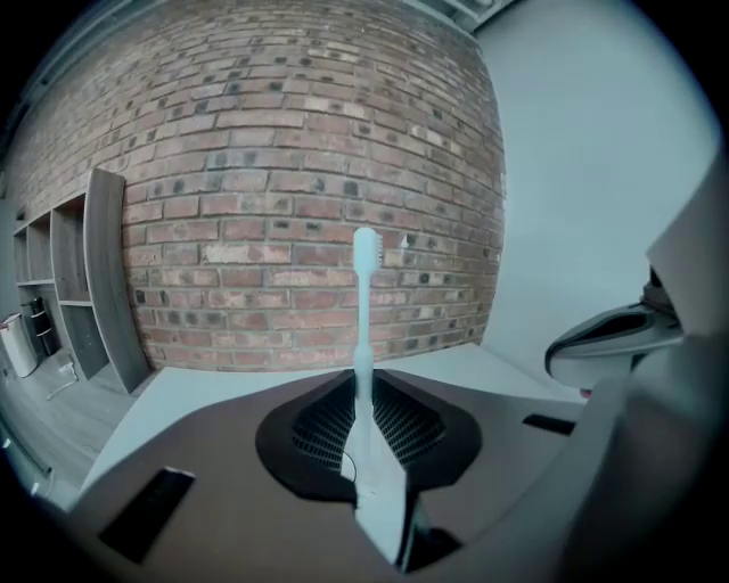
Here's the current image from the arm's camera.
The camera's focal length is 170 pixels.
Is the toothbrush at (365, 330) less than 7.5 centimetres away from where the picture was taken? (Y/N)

N

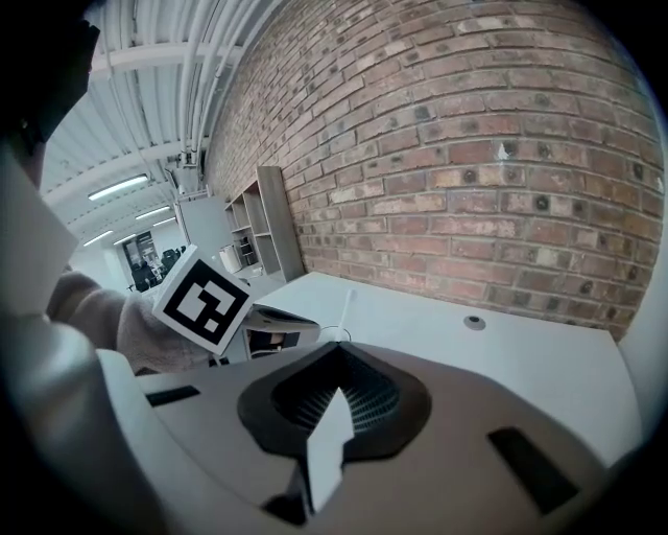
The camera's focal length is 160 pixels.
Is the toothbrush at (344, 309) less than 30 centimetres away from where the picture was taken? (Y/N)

N

